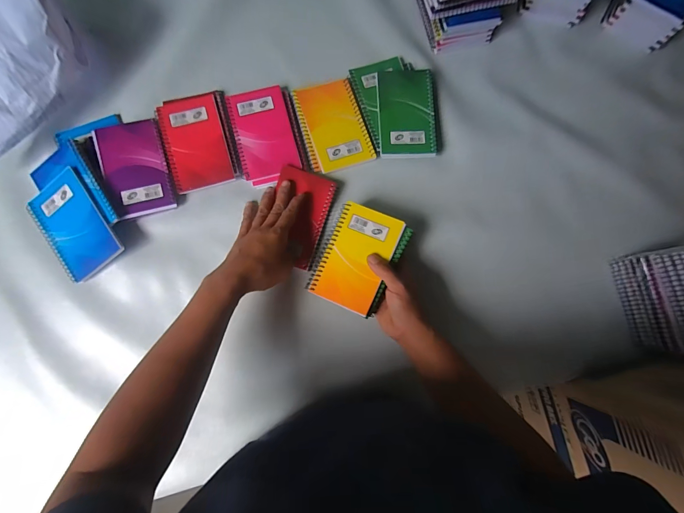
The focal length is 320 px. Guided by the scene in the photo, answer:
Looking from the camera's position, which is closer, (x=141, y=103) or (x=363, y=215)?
(x=363, y=215)

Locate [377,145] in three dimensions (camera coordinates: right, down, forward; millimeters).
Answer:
(52, -162, 472)

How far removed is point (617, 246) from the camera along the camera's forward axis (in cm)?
48.3

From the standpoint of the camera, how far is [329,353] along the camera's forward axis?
0.442 metres

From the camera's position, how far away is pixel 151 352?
319mm

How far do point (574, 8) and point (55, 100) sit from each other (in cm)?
74.9

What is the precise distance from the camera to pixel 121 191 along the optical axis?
434 millimetres

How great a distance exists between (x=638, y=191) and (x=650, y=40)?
0.242 m

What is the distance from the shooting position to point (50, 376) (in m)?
0.413

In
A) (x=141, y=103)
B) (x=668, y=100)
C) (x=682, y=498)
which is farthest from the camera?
(x=668, y=100)

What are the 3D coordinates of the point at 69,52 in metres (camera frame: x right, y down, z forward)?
(-0.339, -0.254, 0.404)

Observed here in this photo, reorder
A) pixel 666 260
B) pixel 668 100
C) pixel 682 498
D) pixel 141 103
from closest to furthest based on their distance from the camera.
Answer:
pixel 682 498
pixel 666 260
pixel 141 103
pixel 668 100

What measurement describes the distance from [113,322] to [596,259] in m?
0.686

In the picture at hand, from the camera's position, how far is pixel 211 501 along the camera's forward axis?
0.234 metres

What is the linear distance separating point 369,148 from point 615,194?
376 mm

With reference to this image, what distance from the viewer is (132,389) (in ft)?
0.963

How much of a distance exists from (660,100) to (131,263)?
33.62 inches

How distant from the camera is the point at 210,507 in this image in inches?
9.01

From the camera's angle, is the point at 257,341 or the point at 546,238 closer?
the point at 257,341

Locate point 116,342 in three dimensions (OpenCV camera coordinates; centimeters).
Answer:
(-29.7, 11.4, 42.9)

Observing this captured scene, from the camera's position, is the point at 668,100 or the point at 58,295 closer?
the point at 58,295

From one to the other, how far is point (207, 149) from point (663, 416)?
2.074ft

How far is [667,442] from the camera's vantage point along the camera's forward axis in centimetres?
33.3
